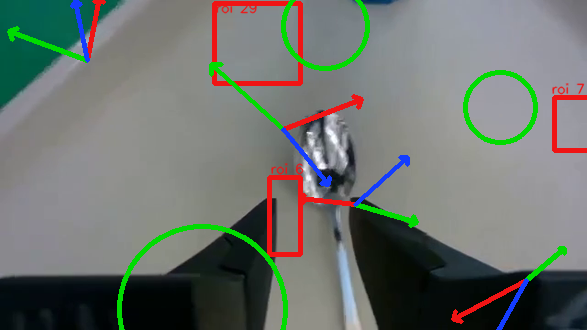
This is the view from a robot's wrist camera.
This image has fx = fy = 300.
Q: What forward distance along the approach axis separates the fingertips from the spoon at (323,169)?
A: 0.056 m
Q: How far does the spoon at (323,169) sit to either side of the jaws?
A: 0.006 m to the right
